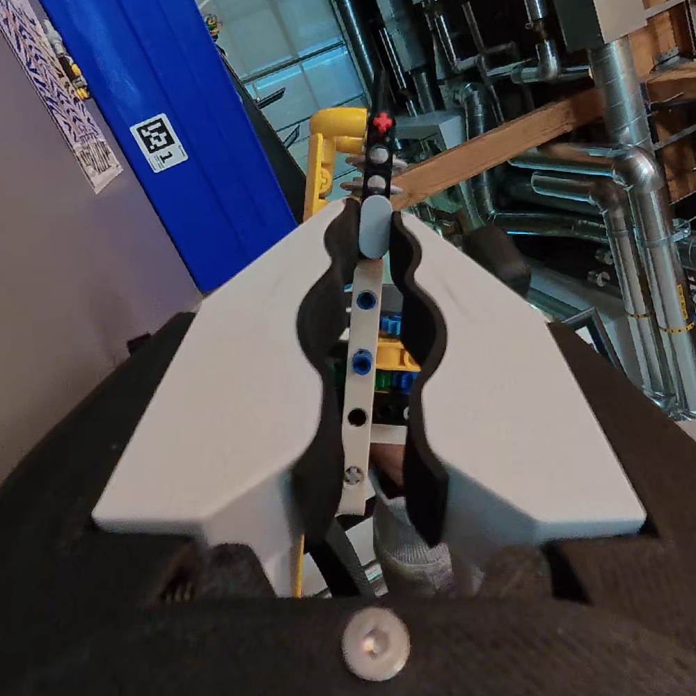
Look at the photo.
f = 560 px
the point at (149, 423) depth (from camera) (cm): 8.0
the blue bin at pixel (164, 114) distance to camera (cm): 43.5
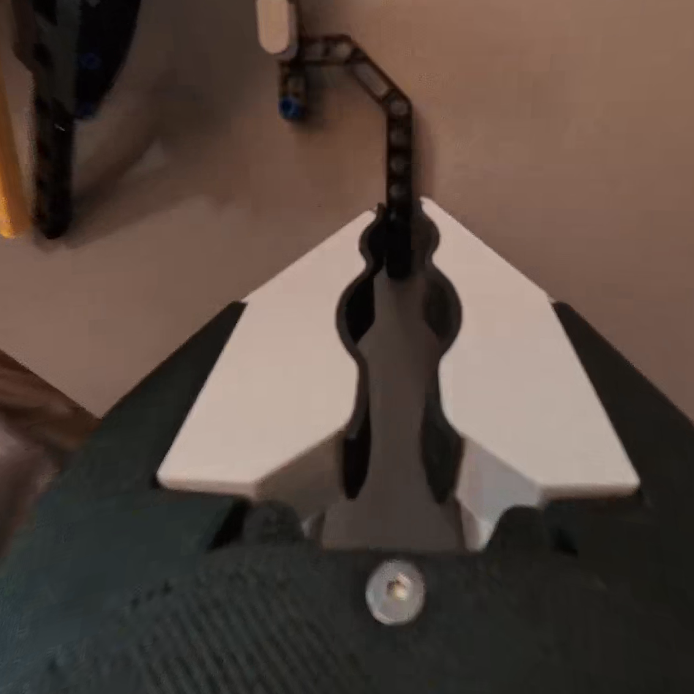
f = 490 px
the blue pin at pixel (289, 106) depth (from camera) (cm): 13.9
the black angled beam assembly at pixel (371, 83) distance to camera (cm): 13.2
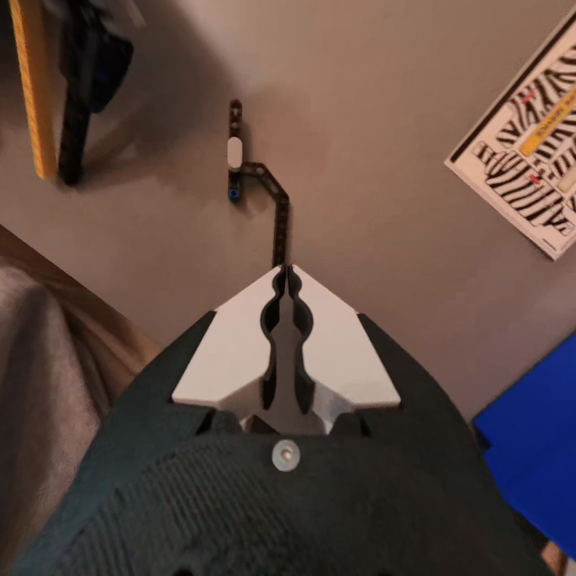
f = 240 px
the point at (413, 8) depth (from camera) (cm): 14.1
the black bent beam at pixel (280, 217) distance to camera (cm): 16.5
